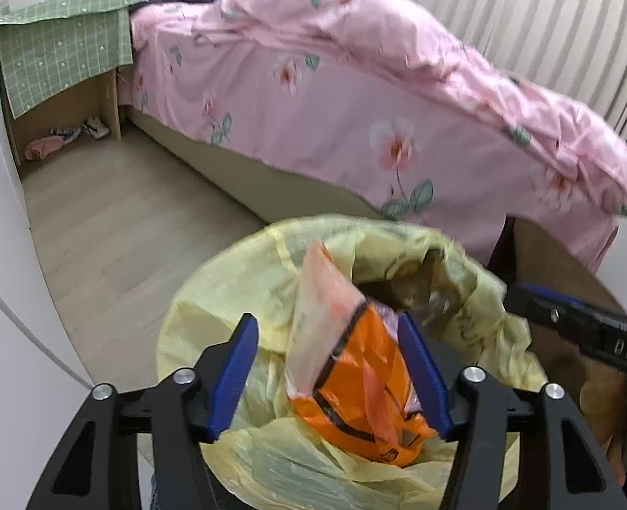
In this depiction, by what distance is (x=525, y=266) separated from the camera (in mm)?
270

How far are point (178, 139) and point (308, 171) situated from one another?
62.9 cm

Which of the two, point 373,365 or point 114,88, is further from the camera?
point 114,88

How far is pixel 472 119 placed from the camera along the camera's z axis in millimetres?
406

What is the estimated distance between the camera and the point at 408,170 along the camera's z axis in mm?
530

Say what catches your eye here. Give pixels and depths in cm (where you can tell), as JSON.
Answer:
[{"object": "pink floral cover", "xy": [377, 101], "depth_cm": 49.6}, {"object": "green cloth", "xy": [62, 53]}, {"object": "yellow bag", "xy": [229, 287], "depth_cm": 15.9}, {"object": "orange plastic packet", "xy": [358, 373], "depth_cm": 11.9}]

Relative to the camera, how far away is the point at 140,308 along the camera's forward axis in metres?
0.660

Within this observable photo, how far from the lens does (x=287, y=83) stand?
589mm

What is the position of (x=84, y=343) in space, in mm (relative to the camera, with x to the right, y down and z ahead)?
(-583, 227, 551)

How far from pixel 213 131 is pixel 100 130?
0.882 meters

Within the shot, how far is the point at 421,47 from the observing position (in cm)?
35.7

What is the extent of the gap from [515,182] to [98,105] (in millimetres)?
1774

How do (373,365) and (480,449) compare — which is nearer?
(480,449)

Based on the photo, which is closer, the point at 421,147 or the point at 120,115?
the point at 421,147

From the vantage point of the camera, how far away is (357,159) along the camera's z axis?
0.590 metres

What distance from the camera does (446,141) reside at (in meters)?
0.455

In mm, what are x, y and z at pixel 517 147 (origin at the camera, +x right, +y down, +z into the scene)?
(340, -179, 379)

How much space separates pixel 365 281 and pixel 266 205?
0.643 metres
